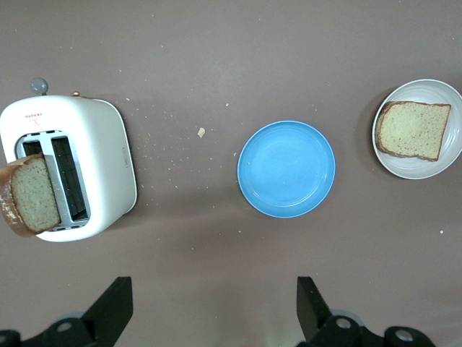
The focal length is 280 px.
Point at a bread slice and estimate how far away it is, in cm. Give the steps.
Position in the image: (409, 129)
Opposite edges: (376, 123), (443, 133)
Apparent size = √((443 - 376)² + (133 - 123)²) = 68 px
Physical size ≈ 13.4 cm
Distance from the camera = focal length · physical size / apparent size = 280 · 13.4 / 68 = 55.2 cm
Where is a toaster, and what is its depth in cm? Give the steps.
Position in the image: (79, 134)
Opposite edges: (52, 95), (91, 236)
Apparent size = √((91 - 52)² + (236 - 95)²) = 146 px
Physical size ≈ 21.5 cm
Distance from the camera = focal length · physical size / apparent size = 280 · 21.5 / 146 = 41.2 cm
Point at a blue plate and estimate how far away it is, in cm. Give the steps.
Position in the image: (286, 164)
Opposite edges: (237, 169), (334, 169)
Apparent size = 334 - 237 = 97 px
Physical size ≈ 19.8 cm
Distance from the camera = focal length · physical size / apparent size = 280 · 19.8 / 97 = 57.2 cm
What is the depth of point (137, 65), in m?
0.537
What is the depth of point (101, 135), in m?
0.442
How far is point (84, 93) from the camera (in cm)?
54.4
